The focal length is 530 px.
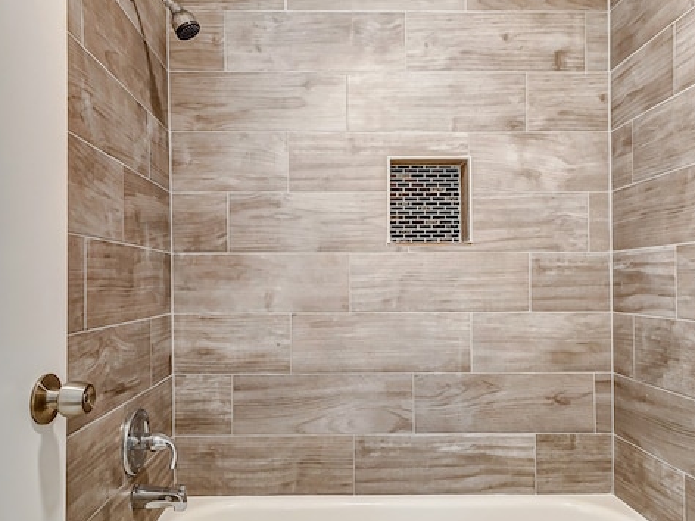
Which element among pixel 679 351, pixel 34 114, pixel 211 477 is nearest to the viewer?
pixel 34 114

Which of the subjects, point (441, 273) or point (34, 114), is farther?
point (441, 273)

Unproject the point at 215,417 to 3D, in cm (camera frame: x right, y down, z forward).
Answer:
(-45, 54, 178)

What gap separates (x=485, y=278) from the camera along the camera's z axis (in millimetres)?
1833

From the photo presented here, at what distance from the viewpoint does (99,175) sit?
1.20 m

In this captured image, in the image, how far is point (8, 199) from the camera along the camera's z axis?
685 mm

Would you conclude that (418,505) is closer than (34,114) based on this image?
No

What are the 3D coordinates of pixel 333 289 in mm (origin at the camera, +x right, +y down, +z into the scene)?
(-49, 99, 1804)

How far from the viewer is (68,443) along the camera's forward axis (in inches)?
39.2

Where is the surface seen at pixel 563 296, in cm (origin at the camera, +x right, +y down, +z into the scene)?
(73, 12, 185)

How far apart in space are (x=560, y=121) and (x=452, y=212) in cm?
47

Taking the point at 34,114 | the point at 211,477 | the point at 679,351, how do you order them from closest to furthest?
the point at 34,114 → the point at 679,351 → the point at 211,477

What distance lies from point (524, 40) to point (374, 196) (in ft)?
2.43

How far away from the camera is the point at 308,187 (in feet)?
5.95

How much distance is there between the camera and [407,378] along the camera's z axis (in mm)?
1806

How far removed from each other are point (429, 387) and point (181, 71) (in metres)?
1.37

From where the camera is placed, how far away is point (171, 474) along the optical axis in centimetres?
172

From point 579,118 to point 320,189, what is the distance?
0.92 m

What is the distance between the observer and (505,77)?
187cm

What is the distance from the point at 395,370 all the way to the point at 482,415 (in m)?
0.33

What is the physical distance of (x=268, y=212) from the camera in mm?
1802

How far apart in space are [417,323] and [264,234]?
600 millimetres
